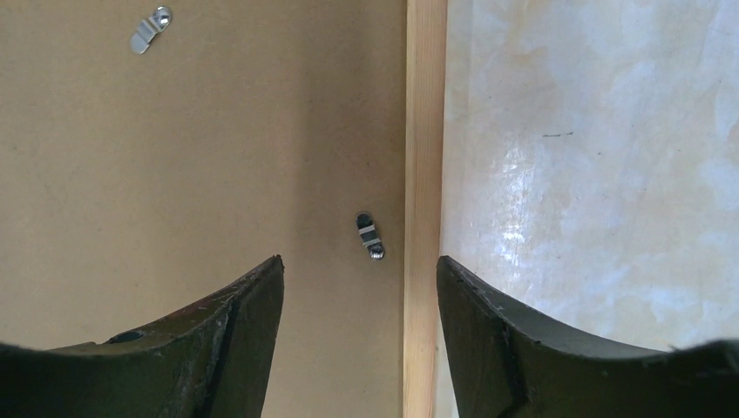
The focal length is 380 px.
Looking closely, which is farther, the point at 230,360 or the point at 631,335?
the point at 631,335

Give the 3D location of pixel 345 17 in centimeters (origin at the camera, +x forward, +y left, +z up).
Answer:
(15.7, 1.0, 8.1)

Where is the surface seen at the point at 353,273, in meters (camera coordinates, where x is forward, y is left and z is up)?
(0.185, 0.008, -0.031)

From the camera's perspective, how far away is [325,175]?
0.174 meters

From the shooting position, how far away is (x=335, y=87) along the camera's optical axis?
0.164 metres

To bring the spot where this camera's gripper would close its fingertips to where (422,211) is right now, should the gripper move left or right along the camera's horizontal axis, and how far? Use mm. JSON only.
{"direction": "right", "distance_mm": 28}

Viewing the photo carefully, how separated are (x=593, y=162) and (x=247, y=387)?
16.1 centimetres

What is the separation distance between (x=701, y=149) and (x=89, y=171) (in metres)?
0.282

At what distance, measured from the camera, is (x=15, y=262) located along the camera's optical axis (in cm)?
20.2

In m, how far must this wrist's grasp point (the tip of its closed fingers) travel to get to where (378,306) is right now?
0.049

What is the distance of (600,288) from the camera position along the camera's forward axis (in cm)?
17.8

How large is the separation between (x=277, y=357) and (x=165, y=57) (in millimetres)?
157

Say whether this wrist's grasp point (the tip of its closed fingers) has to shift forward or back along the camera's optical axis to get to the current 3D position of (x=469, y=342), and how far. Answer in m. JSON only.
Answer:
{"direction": "back", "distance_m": 0.047}

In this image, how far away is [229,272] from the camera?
19.1 cm

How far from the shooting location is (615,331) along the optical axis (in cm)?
18.2

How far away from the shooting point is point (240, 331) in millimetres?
95

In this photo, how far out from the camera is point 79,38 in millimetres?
171

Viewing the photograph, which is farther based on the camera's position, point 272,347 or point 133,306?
point 133,306

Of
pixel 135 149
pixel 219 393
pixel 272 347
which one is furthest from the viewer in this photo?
pixel 135 149

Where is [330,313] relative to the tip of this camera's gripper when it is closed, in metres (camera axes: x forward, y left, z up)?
(0.043, 0.016, -0.031)

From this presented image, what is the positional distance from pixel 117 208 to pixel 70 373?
0.174 m

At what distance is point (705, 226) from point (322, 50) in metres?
0.186

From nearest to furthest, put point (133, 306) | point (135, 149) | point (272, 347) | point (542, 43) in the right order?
point (272, 347) → point (542, 43) → point (135, 149) → point (133, 306)

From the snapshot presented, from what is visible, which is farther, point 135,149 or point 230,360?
point 135,149

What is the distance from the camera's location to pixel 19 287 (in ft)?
0.677

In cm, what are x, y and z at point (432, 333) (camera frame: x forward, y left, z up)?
(19.1, -3.2, -6.2)

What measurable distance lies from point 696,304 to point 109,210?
290 mm
